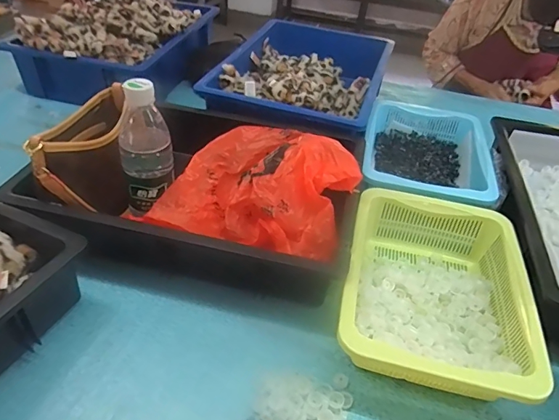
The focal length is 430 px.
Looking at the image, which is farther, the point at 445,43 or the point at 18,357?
the point at 445,43

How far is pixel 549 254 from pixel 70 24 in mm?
975

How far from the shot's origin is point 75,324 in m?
0.495

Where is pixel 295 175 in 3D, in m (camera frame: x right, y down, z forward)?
(0.021, -0.046, 0.564)

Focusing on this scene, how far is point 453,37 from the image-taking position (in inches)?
52.40

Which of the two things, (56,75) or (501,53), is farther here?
(501,53)

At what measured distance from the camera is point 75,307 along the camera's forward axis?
50.8cm

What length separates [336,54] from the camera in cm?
114.5

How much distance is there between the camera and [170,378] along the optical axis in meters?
0.454

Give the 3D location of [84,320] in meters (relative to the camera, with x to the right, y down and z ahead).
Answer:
(-0.228, 0.130, 0.500)

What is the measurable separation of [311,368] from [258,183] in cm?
24.5

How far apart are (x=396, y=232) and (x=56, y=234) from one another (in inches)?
17.94

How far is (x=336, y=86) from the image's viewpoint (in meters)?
0.982

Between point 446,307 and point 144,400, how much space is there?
1.223 ft

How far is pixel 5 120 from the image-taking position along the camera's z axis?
869 millimetres

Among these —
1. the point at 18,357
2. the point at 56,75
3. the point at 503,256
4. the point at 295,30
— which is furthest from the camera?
the point at 295,30

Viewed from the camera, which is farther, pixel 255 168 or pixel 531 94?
pixel 531 94

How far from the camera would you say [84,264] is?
0.547 m

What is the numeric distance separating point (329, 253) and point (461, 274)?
7.43 inches

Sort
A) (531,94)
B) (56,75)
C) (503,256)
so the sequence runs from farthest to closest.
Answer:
(531,94), (56,75), (503,256)

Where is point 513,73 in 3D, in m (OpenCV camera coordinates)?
(0.700, -0.407, 1.277)

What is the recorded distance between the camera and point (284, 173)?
56.9 centimetres

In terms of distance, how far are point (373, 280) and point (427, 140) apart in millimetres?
409
